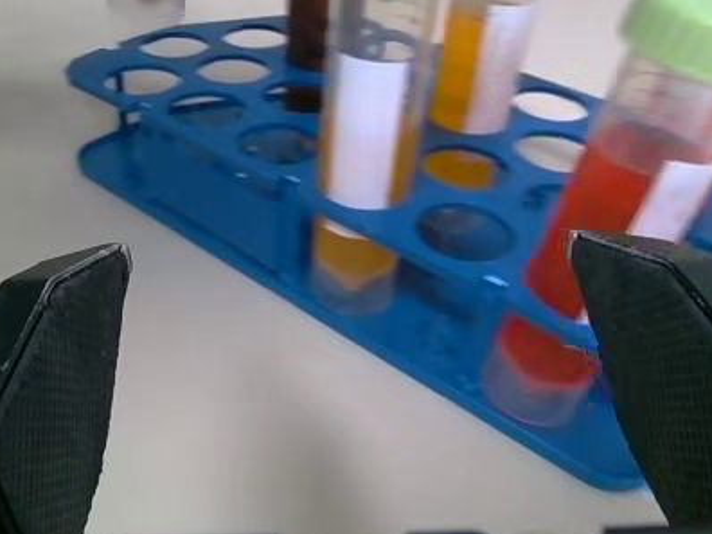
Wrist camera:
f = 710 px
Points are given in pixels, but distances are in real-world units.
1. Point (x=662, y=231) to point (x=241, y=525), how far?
12.4 centimeters
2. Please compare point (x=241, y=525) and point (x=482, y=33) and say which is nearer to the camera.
point (x=241, y=525)
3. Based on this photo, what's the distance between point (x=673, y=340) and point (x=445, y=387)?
13.8 centimeters
